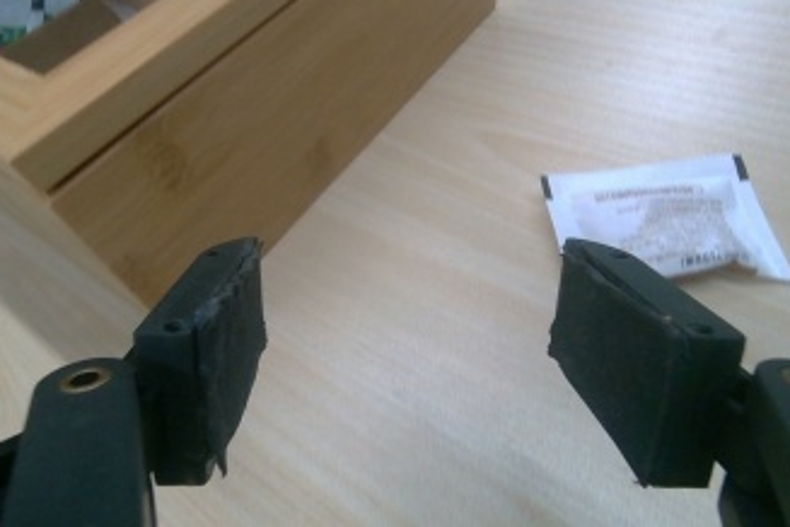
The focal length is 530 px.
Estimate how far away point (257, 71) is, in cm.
16.2
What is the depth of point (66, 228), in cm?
13.8
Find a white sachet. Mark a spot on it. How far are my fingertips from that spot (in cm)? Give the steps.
Where the fingertips would meet: pixel (403, 267), depth: about 11.2 cm
White sachet: pixel (665, 216), depth: about 17.1 cm
Ahead = object depth - fingertip depth = 17.1 - 11.2 = 5.9 cm
Right of the fingertips: about 9.0 cm
Down from the fingertips: about -1.3 cm
Total distance = sqrt(ahead^2 + right^2 + down^2) = sqrt(5.9^2 + 9.0^2 + (-1.3)^2) = 10.8 cm
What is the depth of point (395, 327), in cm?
17.3
